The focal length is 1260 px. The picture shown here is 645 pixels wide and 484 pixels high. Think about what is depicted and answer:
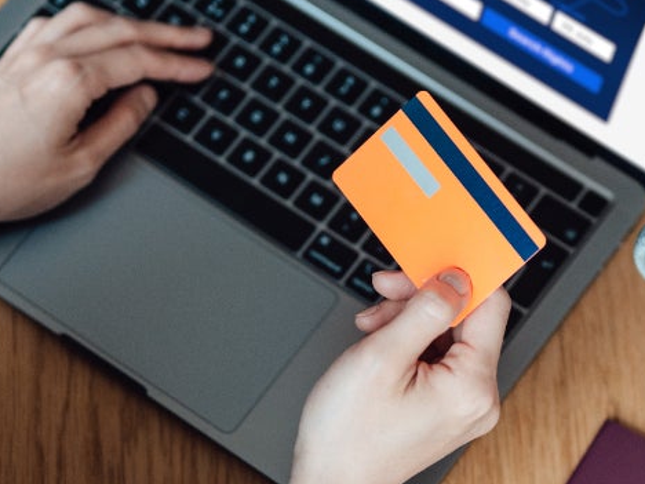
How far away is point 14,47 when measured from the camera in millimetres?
829

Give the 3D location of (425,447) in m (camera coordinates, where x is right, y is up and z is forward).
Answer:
(0.05, -0.11, 0.66)

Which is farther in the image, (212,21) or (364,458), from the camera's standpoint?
(212,21)

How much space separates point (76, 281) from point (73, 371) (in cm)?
5

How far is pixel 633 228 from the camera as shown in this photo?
760 millimetres

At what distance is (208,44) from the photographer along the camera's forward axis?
2.73 feet

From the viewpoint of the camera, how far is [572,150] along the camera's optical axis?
0.77 metres

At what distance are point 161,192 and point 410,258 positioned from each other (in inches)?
7.4

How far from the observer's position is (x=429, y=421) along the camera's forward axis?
66 cm

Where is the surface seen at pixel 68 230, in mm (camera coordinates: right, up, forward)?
(-155, 6, 797)

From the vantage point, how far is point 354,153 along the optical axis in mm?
702

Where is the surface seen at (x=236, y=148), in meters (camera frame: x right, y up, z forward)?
(-0.05, 0.06, 0.80)

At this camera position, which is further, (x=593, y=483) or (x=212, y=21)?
(x=212, y=21)

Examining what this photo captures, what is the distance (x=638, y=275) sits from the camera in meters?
0.76

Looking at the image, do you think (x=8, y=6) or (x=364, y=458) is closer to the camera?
(x=364, y=458)

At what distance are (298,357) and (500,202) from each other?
16cm

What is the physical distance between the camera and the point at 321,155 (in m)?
0.79

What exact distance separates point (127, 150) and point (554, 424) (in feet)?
1.04

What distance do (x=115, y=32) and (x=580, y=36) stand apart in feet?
0.96

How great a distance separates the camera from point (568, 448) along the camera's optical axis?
2.36ft

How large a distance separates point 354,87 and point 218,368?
20 cm
